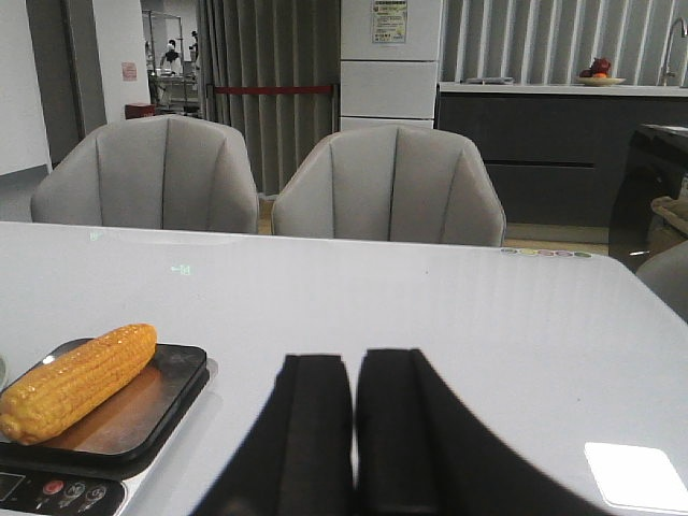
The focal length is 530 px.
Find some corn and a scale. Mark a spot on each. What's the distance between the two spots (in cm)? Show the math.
Corn: pixel (62, 389), depth ≈ 35.4 cm
Scale: pixel (87, 472), depth ≈ 34.7 cm
Difference across the image ≈ 5.5 cm
Depth difference = 35.4 − 34.7 = 0.7 cm
Distance = √(difference across the image² + depth difference²) = √(5.5² + 0.7²) = 5.5 cm
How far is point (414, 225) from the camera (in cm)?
115.1
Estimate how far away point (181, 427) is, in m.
0.395
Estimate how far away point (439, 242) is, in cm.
112.5
